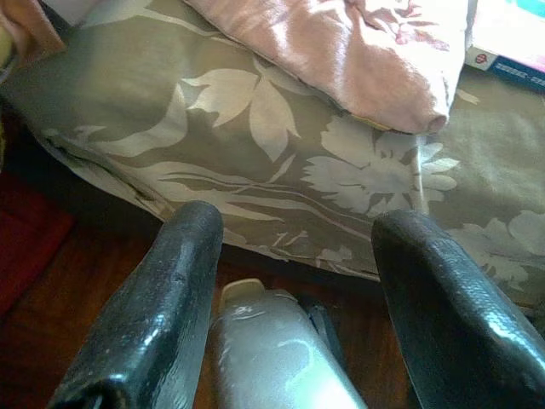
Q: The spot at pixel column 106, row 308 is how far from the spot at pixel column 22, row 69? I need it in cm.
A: 19.9 centimeters
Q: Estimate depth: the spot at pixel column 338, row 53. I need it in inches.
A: 7.0 inches
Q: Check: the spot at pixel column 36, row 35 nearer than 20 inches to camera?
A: yes
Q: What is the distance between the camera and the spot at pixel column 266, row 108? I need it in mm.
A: 201 millimeters
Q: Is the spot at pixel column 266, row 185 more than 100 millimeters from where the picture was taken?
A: yes
